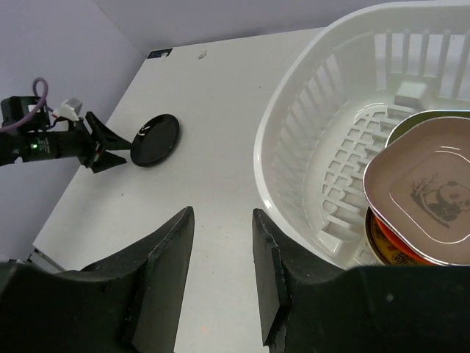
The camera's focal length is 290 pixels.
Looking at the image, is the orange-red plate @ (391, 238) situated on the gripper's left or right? right
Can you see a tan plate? yes
